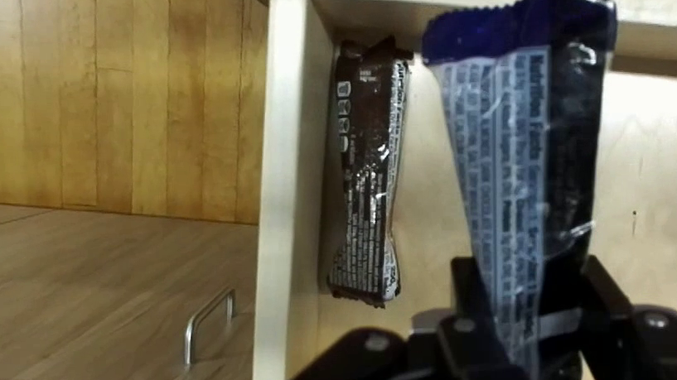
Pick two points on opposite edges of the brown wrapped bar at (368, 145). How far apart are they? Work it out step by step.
Real size: about 12.1 cm
Edge pixels: (360, 299), (374, 46)
Size in the image = sqrt((374 - 360)^2 + (299 - 46)^2) = 253 px
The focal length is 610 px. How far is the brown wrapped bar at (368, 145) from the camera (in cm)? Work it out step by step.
Distance from the camera = focal length * real size / size in the image = 610 * 12.1 / 253 = 29.2 cm
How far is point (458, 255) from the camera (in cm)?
32.1
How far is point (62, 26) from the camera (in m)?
1.00
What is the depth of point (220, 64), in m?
1.00
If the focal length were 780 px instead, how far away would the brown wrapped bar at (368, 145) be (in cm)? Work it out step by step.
Distance from the camera = focal length * real size / size in the image = 780 * 12.1 / 253 = 37.3 cm
